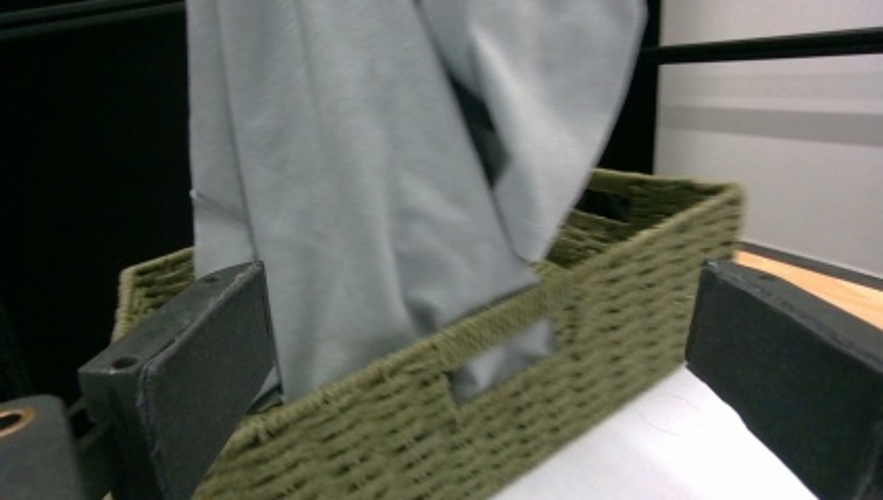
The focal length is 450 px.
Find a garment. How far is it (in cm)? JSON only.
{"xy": [344, 192], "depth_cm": 19.3}
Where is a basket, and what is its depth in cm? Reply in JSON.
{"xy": [377, 438], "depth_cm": 20.6}
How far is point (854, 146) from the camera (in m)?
1.111
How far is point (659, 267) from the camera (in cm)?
27.1
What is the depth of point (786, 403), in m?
0.073
